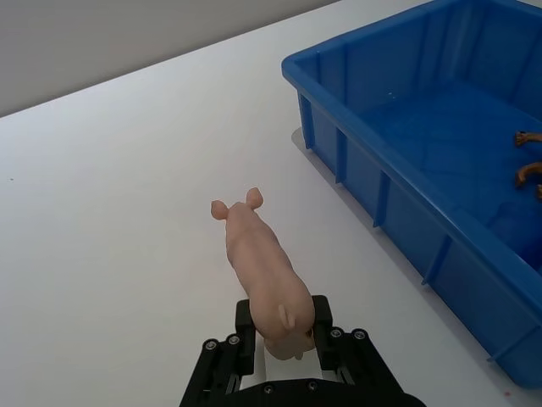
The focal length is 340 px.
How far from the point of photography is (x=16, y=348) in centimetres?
18.7

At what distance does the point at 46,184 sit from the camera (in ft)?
0.913

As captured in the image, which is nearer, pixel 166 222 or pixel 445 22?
pixel 166 222

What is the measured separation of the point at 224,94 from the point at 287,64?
131 millimetres

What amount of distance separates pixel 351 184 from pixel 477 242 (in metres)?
0.112

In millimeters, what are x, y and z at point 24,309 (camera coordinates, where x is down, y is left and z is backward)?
(68, 151, -200)

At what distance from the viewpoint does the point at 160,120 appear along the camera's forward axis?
32.1 cm

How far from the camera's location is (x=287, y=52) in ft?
1.245

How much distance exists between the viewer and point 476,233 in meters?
0.124

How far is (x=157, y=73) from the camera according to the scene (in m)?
0.389

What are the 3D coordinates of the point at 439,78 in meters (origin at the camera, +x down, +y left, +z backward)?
(-0.107, -0.149, -0.295)

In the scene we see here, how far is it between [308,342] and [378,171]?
0.313ft

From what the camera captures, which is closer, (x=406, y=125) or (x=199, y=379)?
(x=199, y=379)

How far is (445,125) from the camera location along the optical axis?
265mm

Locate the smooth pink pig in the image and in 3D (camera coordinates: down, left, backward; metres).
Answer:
[260, 267], at (0.030, 0.005, -0.145)

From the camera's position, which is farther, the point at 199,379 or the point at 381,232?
the point at 381,232

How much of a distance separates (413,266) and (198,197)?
0.154 m

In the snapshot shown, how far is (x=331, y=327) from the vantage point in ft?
0.461
